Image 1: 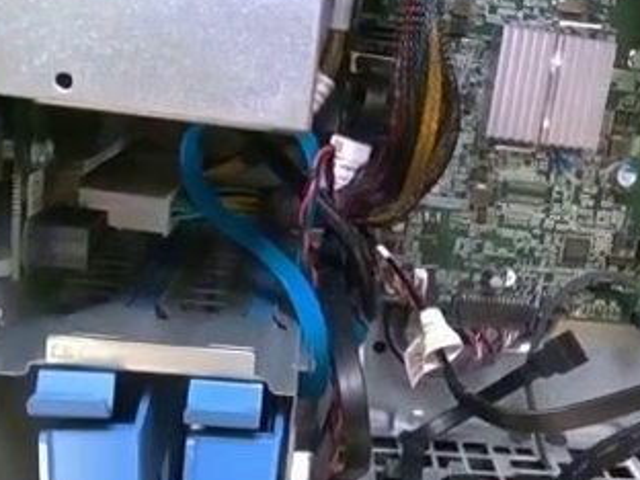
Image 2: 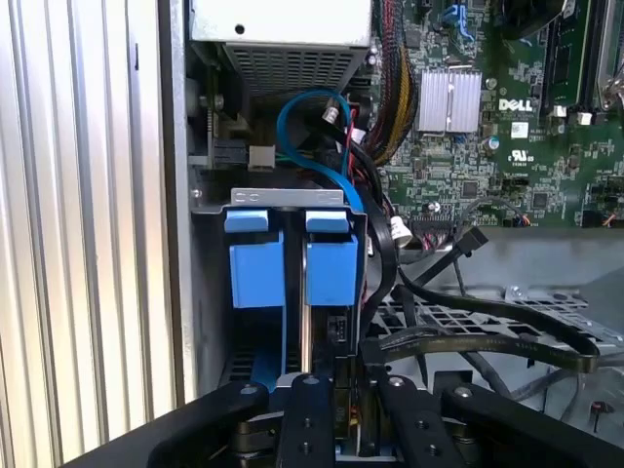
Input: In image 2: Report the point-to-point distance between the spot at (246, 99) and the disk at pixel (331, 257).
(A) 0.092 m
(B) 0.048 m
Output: (A)
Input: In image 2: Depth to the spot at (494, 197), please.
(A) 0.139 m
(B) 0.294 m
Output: (B)
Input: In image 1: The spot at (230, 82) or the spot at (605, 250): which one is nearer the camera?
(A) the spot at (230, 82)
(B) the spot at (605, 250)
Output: (A)
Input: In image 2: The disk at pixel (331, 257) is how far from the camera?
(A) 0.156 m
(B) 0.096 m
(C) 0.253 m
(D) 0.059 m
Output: (A)
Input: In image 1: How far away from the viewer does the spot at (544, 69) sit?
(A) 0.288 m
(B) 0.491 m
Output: (A)
